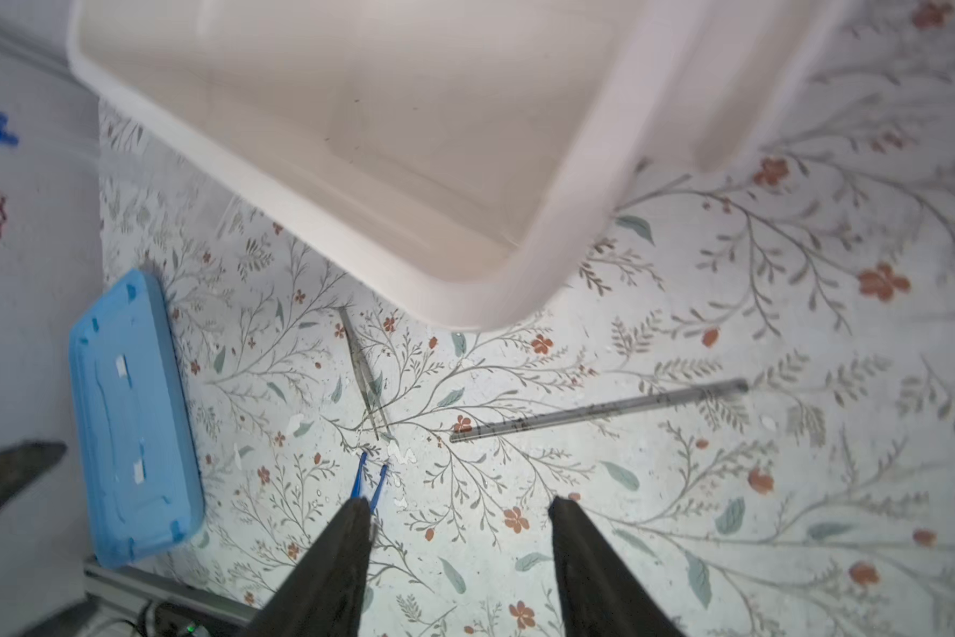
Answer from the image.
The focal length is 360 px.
**Question:** Measuring the gap starting at the rod at (710,391) and ending at the gripper, which direction would the ruler point, from the camera's view, right or left?
Options: right | left
**Answer:** left

**Question:** If the camera moved only as far as the rod at (710,391) is away, would it still fall short of the blue tweezers at (358,480)?
Options: yes | no
**Answer:** yes

**Question:** In the OpenGL convention, where the camera looks down the negative z axis, which object has a z value nearer to zero, the blue tweezers at (358,480) or the rod at (710,391)?
Options: the rod | the blue tweezers
**Answer:** the rod

**Question:** Would a block dropped immediately to the image-left of the blue tweezers at (358,480) crowd the space between the blue tweezers at (358,480) and the rod at (710,391)?
Options: no | yes
**Answer:** no

